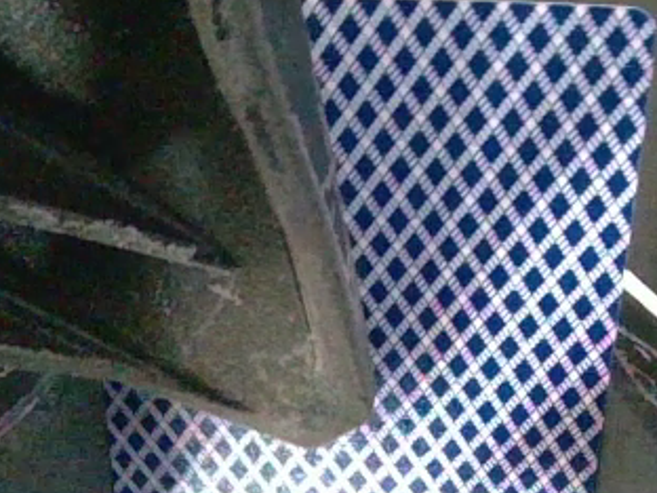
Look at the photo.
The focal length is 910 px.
[INFO] farther from lens, the point at x=156, y=156 or the point at x=321, y=53: the point at x=321, y=53
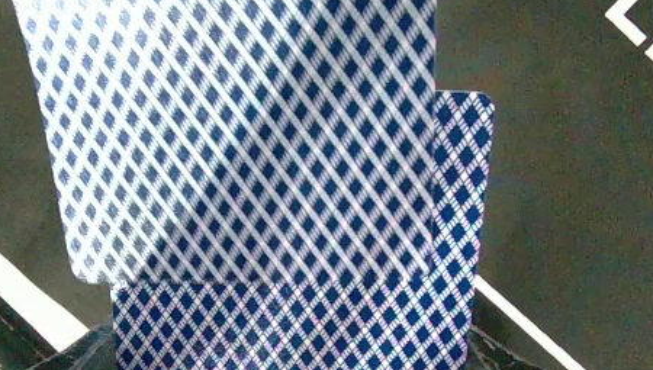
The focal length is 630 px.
[INFO] farther from lens, the point at x=121, y=108 or the point at x=652, y=187: the point at x=652, y=187
